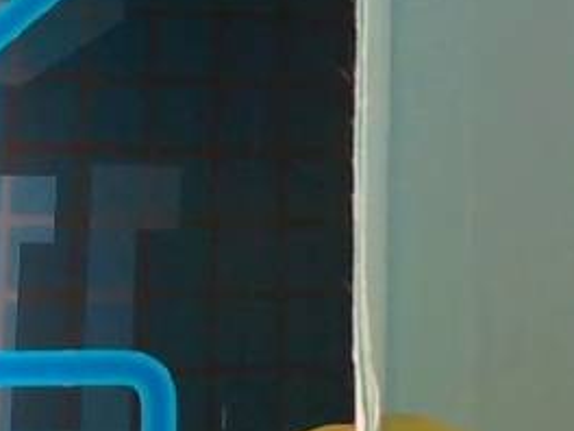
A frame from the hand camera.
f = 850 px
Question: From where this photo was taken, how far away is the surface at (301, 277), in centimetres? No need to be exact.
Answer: approx. 45 cm

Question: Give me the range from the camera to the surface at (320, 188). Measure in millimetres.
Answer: approx. 453 mm

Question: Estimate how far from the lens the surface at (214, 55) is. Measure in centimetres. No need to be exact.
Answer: approx. 46 cm

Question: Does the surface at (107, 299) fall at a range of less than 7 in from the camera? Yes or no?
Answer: no

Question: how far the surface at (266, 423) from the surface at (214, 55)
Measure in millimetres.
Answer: approx. 195 mm

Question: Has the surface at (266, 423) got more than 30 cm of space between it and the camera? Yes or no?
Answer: yes

